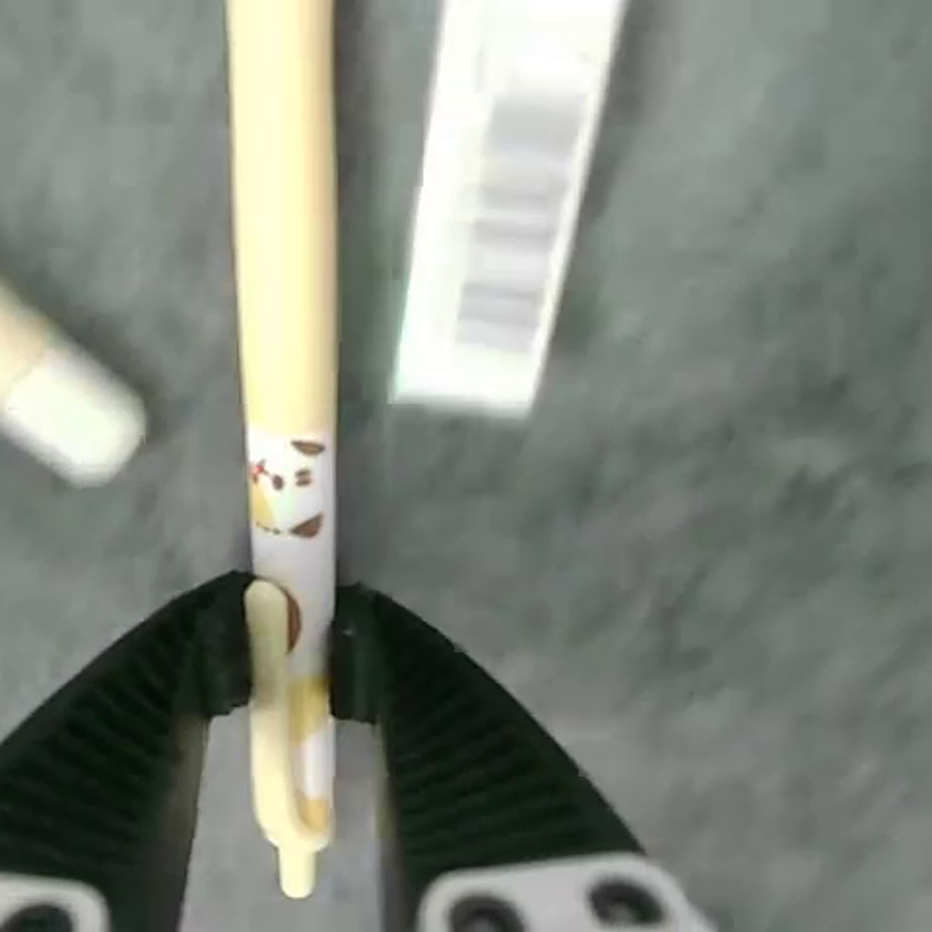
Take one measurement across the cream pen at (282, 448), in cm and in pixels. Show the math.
Real size ≈ 1.0 cm
Edge pixels: (248, 449), (335, 448)
Apparent size = √((335 - 248)² + (449 - 448)²) = 87 px
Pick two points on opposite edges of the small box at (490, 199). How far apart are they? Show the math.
Real size ≈ 1.6 cm
Edge pixels: (417, 190), (577, 211)
Apparent size = √((577 - 417)² + (211 - 190)²) = 161 px
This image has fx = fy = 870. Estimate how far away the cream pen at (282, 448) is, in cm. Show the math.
Distance = focal length × real size / apparent size = 870 × 1.0 / 87 = 10.0 cm
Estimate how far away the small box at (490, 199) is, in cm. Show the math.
Distance = focal length × real size / apparent size = 870 × 1.6 / 161 = 8.6 cm
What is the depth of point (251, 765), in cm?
13.7
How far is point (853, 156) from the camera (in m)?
0.10
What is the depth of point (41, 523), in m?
0.12
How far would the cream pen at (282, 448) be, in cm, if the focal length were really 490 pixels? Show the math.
Distance = focal length × real size / apparent size = 490 × 1.0 / 87 = 5.6 cm
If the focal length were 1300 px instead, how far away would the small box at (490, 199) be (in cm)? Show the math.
Distance = focal length × real size / apparent size = 1300 × 1.6 / 161 = 12.9 cm
